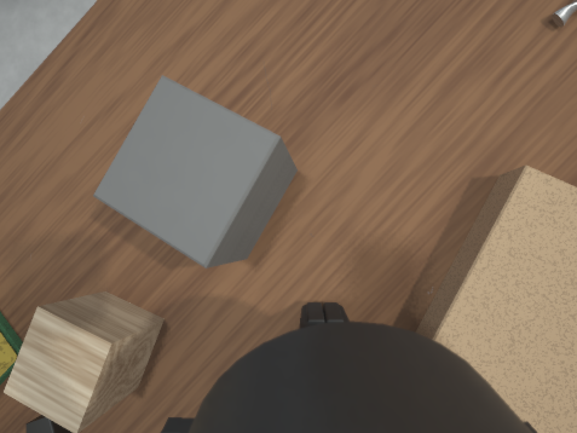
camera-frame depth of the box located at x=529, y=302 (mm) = 124
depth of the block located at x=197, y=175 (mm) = 113
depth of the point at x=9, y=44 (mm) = 1150
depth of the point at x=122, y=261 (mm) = 176
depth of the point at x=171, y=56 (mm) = 182
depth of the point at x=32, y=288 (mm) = 184
